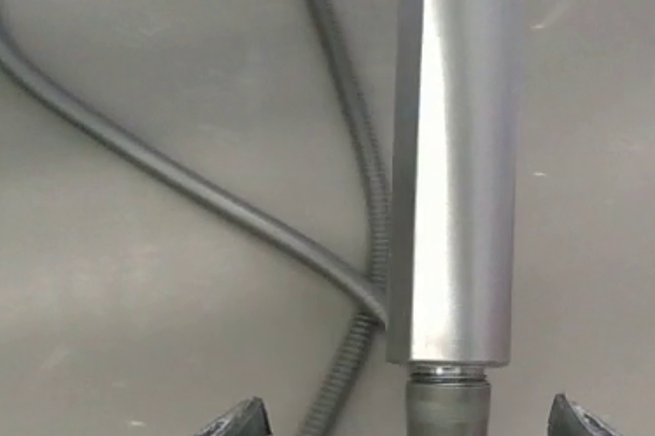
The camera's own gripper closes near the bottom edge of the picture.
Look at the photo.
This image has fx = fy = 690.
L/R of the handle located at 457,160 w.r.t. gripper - Right.
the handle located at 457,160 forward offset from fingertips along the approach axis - 61 mm.
